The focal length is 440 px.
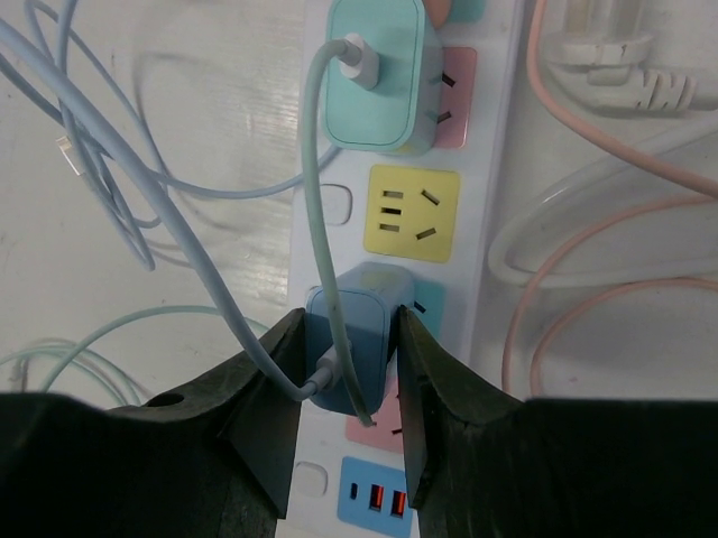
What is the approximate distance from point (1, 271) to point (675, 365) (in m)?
0.367

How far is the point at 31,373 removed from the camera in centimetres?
28.2

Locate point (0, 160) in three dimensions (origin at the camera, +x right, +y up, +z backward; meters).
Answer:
(-0.214, 0.062, -0.254)

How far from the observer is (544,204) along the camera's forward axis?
0.178 m

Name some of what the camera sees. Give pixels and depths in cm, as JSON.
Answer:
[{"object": "white power strip", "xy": [480, 230], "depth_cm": 16.5}, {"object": "teal plug", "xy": [384, 116], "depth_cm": 12.2}, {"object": "yellow socket", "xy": [412, 213], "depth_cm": 16.7}, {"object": "light-blue plug", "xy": [359, 308], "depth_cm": 13.0}]

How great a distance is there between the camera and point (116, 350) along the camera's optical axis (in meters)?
0.258

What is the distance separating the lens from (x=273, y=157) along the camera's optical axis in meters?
0.206

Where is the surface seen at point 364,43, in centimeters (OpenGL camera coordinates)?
(-0.1, 5.6, -11.1)

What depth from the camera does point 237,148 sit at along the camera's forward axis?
211mm

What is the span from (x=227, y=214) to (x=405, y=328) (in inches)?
5.18

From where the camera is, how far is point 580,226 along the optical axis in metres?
0.176

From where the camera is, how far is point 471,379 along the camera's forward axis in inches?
3.46

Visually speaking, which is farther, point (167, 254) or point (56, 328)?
point (56, 328)

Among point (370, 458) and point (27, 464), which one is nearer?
point (27, 464)

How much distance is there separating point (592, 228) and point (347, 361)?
115mm

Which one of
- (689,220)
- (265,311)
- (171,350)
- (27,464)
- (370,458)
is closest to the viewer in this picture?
(27,464)

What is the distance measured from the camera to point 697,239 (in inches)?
6.49

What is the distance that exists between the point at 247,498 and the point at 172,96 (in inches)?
7.87
